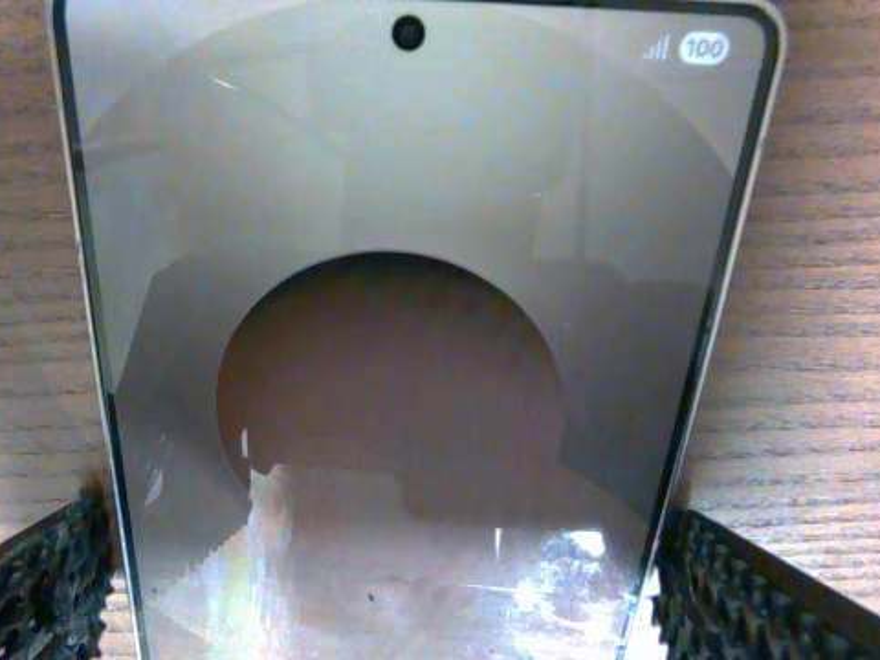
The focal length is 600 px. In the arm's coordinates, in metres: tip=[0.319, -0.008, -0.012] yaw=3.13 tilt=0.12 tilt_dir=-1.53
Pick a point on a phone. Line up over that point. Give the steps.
Phone: pixel (413, 191)
Spot straight below the gripper: (392, 541)
Offset right in the image: about 0.001 m
Offset up in the image: about 0.056 m
Image right, in the arm's axes = (cos(yaw), sin(yaw)) = (cos(3.13), sin(3.13)) = (-1.000, 0.012)
Image up, in the arm's axes = (-sin(yaw), cos(yaw)) = (-0.012, -1.000)
Move = offset right * image right + offset up * image up = 0.001 * (-1.000, 0.012) + 0.056 * (-0.012, -1.000) = (-0.002, -0.056) m
Target = tip + move = (0.319, -0.008) + (-0.002, -0.056) = (0.317, -0.064) m
Distance to move = sqrt((-0.002)^2 + (-0.056)^2) = 0.056 m
Lined up before moving (within 0.02 m)? 0.056 >= 0.02, so no
